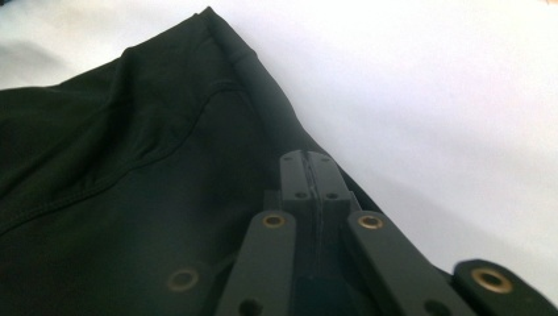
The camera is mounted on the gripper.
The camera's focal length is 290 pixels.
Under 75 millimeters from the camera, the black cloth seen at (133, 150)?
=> No.
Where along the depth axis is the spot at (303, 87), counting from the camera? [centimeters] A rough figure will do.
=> Estimated at 19 centimeters.
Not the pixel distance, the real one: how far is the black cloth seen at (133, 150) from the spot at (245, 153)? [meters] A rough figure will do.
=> Just about 0.07 meters.
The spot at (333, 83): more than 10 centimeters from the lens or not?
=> Yes.
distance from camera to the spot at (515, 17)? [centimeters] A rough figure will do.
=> Somewhere near 21 centimeters.
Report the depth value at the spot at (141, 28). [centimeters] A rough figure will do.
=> 25 centimeters, roughly.
